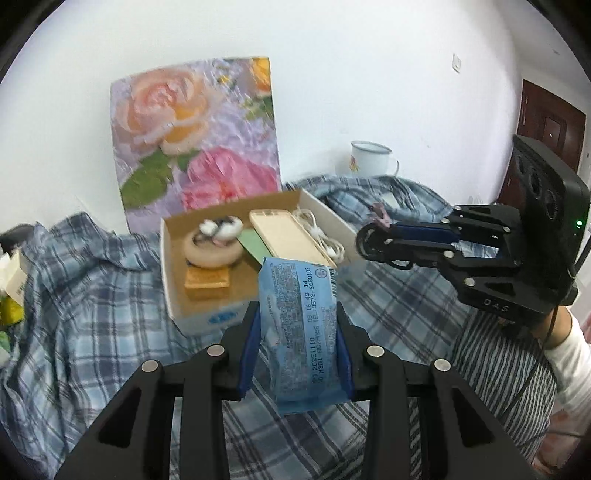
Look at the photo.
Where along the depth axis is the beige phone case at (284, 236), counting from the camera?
About 0.316 metres.
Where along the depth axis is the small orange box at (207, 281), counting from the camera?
About 0.241 metres.
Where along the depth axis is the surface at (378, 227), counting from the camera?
About 0.171 metres.
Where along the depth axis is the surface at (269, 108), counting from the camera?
About 0.361 metres.
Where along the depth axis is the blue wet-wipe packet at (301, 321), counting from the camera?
About 0.095 metres.
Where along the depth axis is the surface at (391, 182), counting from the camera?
About 0.505 metres.
